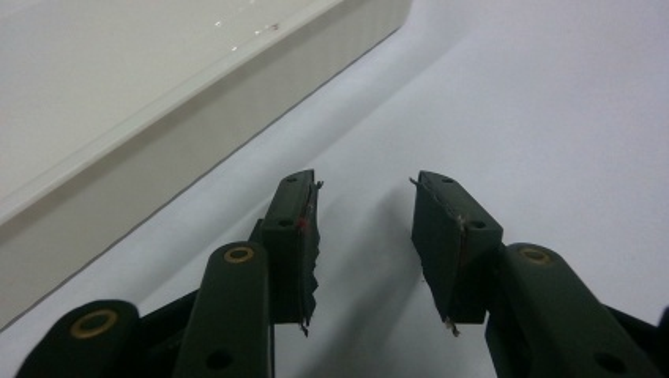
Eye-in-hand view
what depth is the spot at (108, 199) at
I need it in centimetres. 10.3 centimetres
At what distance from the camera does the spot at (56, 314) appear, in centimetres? 10.0 centimetres
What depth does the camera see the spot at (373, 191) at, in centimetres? 12.8 centimetres
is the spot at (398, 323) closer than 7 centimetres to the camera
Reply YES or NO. NO
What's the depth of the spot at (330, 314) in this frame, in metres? 0.110 metres
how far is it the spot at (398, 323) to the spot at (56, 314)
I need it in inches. 4.0 inches
